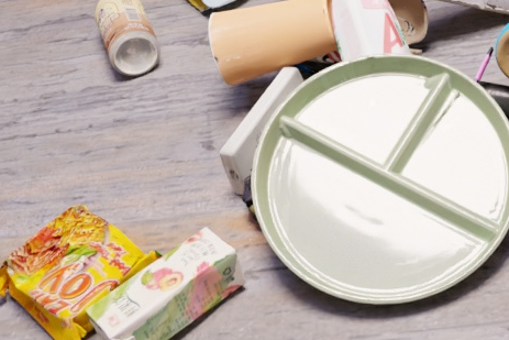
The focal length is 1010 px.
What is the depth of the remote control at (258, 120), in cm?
98.4
